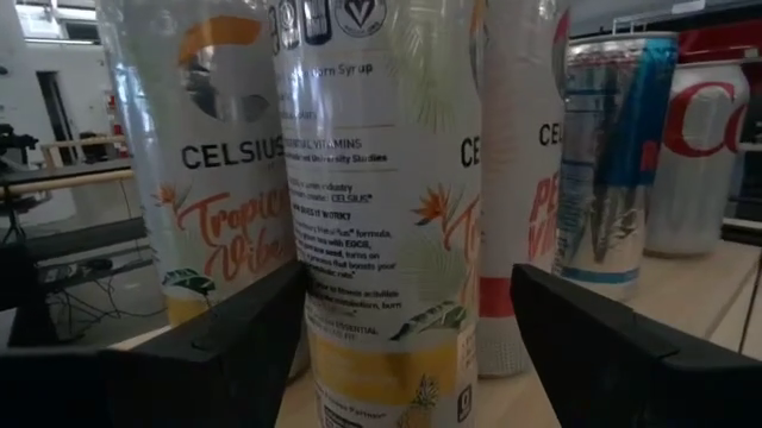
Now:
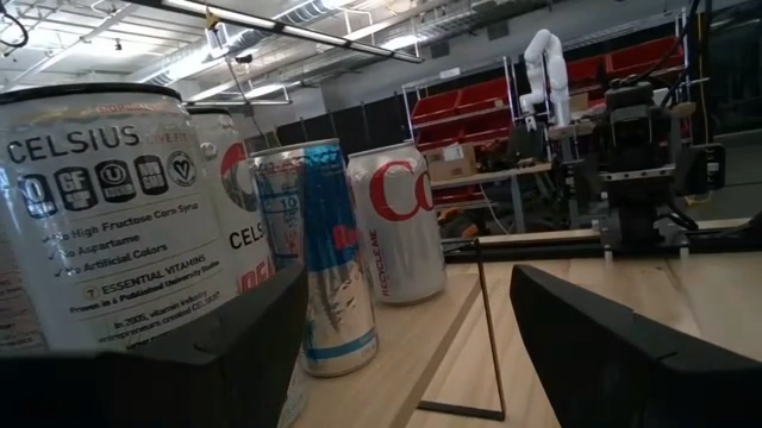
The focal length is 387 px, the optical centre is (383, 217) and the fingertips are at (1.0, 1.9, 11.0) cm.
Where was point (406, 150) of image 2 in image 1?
[730, 70]
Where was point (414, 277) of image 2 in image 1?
[681, 229]
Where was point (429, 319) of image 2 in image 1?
[695, 277]
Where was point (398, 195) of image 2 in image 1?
[701, 125]
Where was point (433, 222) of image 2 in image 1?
[730, 170]
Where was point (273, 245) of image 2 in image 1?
[564, 149]
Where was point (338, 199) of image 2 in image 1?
[660, 108]
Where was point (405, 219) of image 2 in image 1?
[697, 156]
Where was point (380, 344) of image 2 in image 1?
[638, 286]
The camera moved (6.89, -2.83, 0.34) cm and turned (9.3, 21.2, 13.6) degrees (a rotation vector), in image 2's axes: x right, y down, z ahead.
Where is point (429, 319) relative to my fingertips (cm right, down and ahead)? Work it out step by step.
Match in image 1: (695, 277)
Lens distortion: small
With the camera's turn undone = (695, 277) rotated by (-9.3, -21.2, -13.6) degrees = (522, 277)
Shift in x = 522 - 429 = 93 px
Pixels from centre = 522 - 383 = 139 px
Depth = (focal length * move right - pixels from centre * move ahead) / shift = (387 * 6.89 - 139 * 0.34) / 93 = (2666.43 - 47.26) / 93 = 2619.17 / 93 = 28.2 cm
Right of the camera = (x - centre x) * depth / focal length = (429 - 383) * 28.2 / 387 = 3.4 cm
Down from the camera = (y - centre y) * depth / focal length = (319 - 217) * 28.2 / 387 = 7.4 cm
From the fingertips = (right, down, depth) - fingertips = (3.4, 7.4, 28.2) - (1.0, 1.9, 11.0) = (2.4, 5.5, 17.2) cm
If I closed now, would that point be between the fingertips? no
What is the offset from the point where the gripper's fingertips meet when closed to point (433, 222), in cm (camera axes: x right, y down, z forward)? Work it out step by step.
Match in image 1: (730, 170)
Lens distortion: small
With the camera's turn undone = (730, 170) rotated by (-9.3, -21.2, -13.6) degrees = (518, 188)
Shift in x = 518 - 433 = 85 px
Pixels from centre = 518 - 383 = 135 px
Depth = (focal length * move right - pixels from centre * move ahead) / shift = (387 * 6.89 - 135 * 0.34) / 85 = (2666.43 - 45.9) / 85 = 2620.53 / 85 = 30.8 cm
Right of the camera = (x - centre x) * depth / focal length = (433 - 383) * 30.8 / 387 = 4.0 cm
Down from the camera = (y - centre y) * depth / focal length = (222 - 217) * 30.8 / 387 = 0.4 cm
From the fingertips = (right, down, depth) - fingertips = (4.0, 0.4, 30.8) - (1.0, 1.9, 11.0) = (3.0, -1.5, 19.8) cm
If I closed now, would that point be between the fingertips? no
